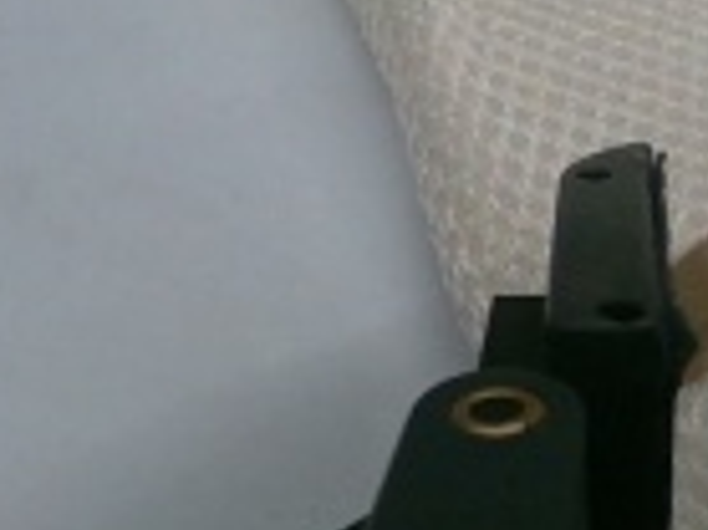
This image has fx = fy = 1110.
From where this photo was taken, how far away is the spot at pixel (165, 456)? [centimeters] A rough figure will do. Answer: 15 cm
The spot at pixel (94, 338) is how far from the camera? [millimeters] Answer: 160 mm
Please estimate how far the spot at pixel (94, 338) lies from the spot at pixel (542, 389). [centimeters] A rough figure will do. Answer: 10 cm
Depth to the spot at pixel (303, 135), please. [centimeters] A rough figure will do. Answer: 17 cm
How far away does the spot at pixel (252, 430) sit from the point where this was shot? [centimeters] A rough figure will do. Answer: 15 cm
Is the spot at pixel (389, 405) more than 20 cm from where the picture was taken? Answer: nope
